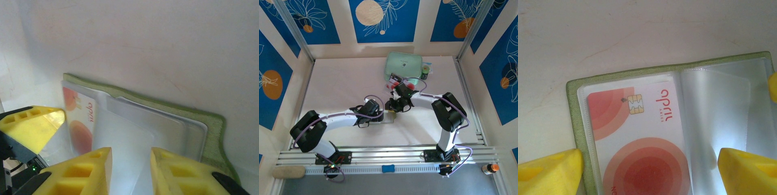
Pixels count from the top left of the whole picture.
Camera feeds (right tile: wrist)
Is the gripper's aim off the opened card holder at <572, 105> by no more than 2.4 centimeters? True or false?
false

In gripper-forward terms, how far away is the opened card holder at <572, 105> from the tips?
1.7 centimeters

